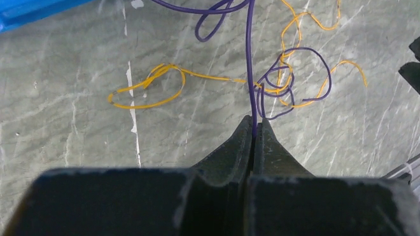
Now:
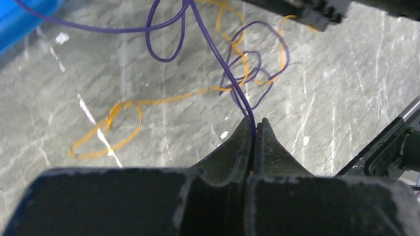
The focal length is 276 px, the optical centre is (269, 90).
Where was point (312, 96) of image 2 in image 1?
[321, 134]
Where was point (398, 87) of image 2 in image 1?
[390, 150]
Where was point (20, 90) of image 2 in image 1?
[80, 38]
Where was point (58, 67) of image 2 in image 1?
[122, 28]
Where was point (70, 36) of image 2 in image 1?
[144, 4]
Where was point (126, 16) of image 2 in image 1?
[199, 4]
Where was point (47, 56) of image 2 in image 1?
[117, 15]
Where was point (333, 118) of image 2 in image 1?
[332, 162]
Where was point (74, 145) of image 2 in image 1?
[105, 111]
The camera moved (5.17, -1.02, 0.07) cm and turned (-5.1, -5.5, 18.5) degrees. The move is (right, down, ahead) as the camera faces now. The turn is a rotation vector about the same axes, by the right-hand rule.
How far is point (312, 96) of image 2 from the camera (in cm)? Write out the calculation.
In image 1: (321, 134)
Lens distortion: small
Without the rotation = (321, 134) rotated by (5.1, 5.5, -18.5) degrees = (356, 87)
Parallax in x = 356 − 312 = 44 px
Pixels from centre = 356 − 269 = 87 px
Depth = (focal length × move right − pixels from centre × move ahead) ÷ parallax = (276 × 5.17 − 87 × 0.07) ÷ 44 = (1426.92 − 6.09) ÷ 44 = 1420.83 ÷ 44 = 32.3 cm
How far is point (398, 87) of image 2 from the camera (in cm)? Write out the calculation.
In image 1: (390, 150)
Lens distortion: small
Without the rotation = (390, 150) rotated by (5.1, 5.5, -18.5) degrees = (431, 80)
Parallax in x = 431 − 398 = 33 px
Pixels from centre = 431 − 269 = 162 px
Depth = (focal length × move right − pixels from centre × move ahead) ÷ parallax = (276 × 5.17 − 162 × 0.07) ÷ 33 = (1426.92 − 11.34) ÷ 33 = 1415.58 ÷ 33 = 42.9 cm
